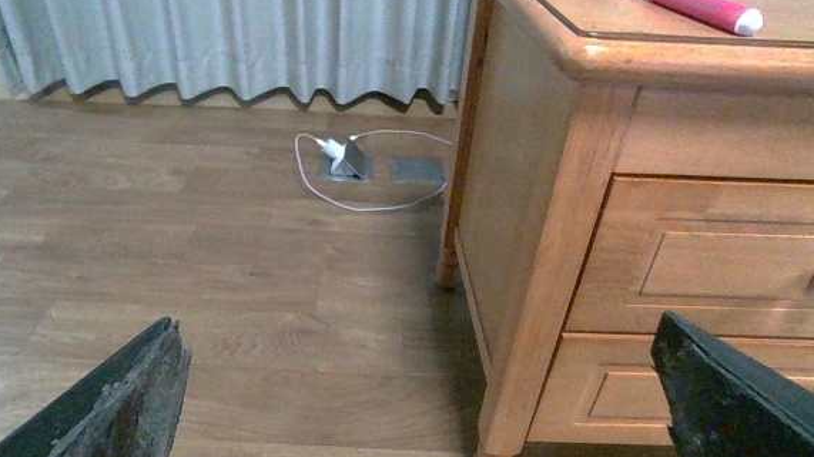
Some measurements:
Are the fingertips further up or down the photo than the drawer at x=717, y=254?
Down
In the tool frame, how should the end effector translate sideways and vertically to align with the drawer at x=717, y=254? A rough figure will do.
Right 11 inches, down 7 inches
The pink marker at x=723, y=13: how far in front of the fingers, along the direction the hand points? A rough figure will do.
About 12 inches
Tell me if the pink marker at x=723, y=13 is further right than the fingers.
Yes
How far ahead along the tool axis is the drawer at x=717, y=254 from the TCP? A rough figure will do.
About 11 inches
